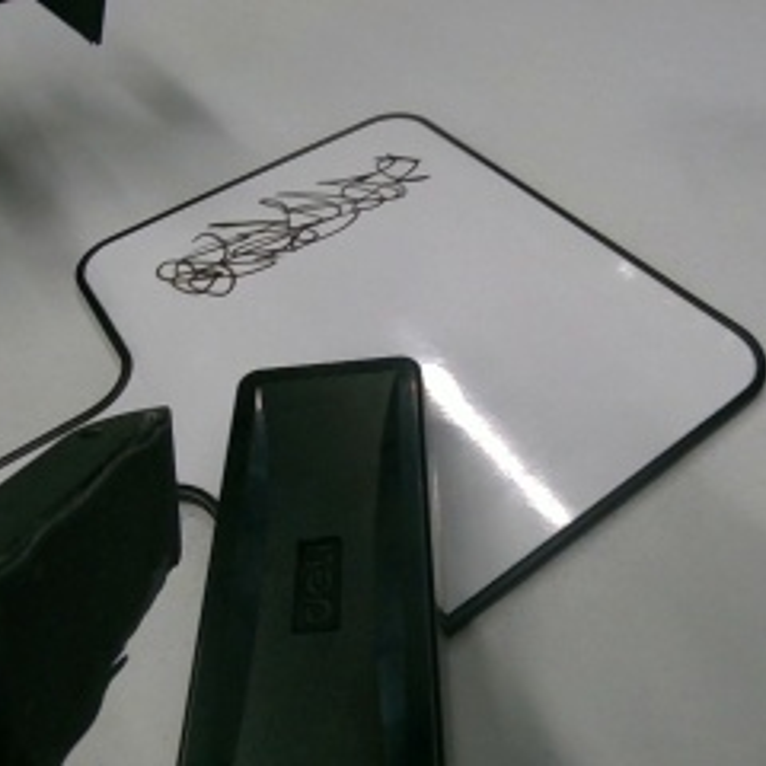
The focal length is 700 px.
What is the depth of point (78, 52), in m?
0.403
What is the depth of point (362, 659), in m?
0.134
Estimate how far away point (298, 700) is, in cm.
13.0
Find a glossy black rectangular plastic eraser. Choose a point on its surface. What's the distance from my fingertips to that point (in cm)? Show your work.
Where the fingertips would meet: pixel (475, 423), depth ≈ 11.2 cm
Glossy black rectangular plastic eraser: pixel (314, 678), depth ≈ 13.2 cm
Ahead = object depth − fingertip depth = 13.2 − 11.2 = 2.0 cm
Right of the fingertips ≈ -2.9 cm
Down from the fingertips ≈ 5.0 cm
Straight-line distance = √(ahead² + right² + down²) = √(2.0² + (-2.9)² + 5.0²) = 6.1 cm
